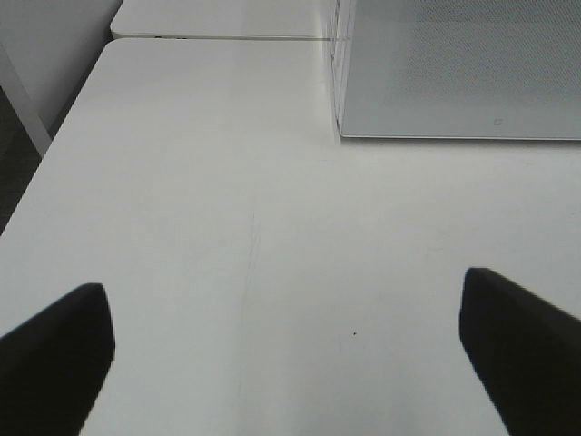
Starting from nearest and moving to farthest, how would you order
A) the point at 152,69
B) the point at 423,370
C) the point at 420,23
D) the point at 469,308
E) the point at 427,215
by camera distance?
the point at 469,308 → the point at 423,370 → the point at 420,23 → the point at 427,215 → the point at 152,69

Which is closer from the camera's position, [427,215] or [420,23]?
[420,23]

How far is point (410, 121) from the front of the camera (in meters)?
0.494

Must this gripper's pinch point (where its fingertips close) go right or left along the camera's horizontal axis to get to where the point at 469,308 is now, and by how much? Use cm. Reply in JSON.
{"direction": "right", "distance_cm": 4.7}

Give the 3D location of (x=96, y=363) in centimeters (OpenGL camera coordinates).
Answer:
(-4.7, -4.1, -11.1)

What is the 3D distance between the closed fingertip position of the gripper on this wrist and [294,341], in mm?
261

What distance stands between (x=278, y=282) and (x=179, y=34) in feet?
1.545

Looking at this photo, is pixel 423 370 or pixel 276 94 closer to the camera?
pixel 423 370

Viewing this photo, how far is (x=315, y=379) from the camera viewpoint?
347 mm

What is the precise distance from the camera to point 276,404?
13.17 inches

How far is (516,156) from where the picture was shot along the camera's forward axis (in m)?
0.509

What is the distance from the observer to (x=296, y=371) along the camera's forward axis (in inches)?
13.83

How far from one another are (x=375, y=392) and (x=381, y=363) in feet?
0.077

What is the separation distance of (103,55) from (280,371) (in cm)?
53.3

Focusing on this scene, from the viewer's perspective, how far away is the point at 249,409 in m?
0.332

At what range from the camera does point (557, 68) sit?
44.3 centimetres

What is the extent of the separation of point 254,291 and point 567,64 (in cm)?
37.1

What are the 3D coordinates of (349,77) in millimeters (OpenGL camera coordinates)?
(61, 122, -454)

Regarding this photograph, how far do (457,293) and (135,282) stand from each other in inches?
11.27

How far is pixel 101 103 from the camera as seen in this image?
0.585m

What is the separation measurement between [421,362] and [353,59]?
0.920ft

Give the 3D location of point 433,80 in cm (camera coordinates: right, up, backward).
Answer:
(14.6, 11.9, -45.4)

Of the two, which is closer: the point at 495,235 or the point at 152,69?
the point at 495,235

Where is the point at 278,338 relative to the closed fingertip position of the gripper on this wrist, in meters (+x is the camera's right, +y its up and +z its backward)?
(-0.009, -0.084, -0.248)

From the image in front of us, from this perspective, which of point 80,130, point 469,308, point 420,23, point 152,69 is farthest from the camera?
point 152,69

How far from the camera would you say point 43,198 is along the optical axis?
0.474 metres

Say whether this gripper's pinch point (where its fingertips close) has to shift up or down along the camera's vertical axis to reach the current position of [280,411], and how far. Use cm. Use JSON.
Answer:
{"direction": "down", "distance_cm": 12.5}
